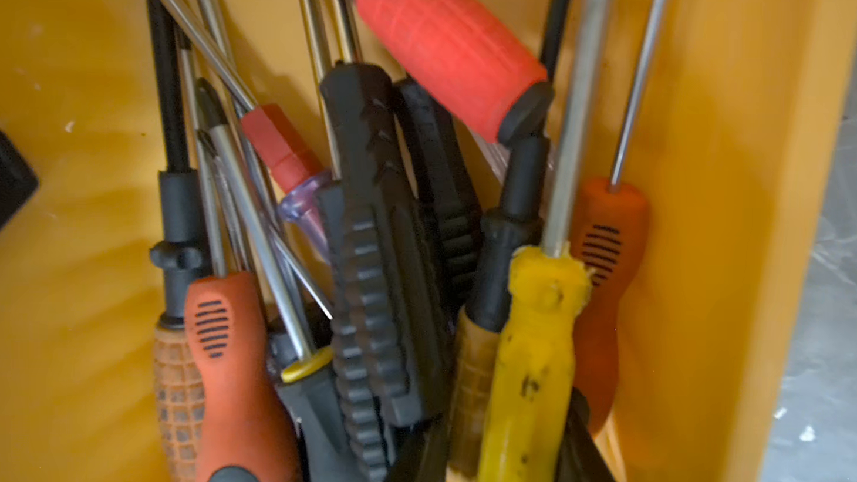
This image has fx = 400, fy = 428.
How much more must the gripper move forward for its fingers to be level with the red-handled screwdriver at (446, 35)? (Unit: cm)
Something like 2.1 centimeters.

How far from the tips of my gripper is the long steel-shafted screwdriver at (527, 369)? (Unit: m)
About 0.032 meters from the long steel-shafted screwdriver at (527, 369).

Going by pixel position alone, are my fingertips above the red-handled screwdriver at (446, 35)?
No.

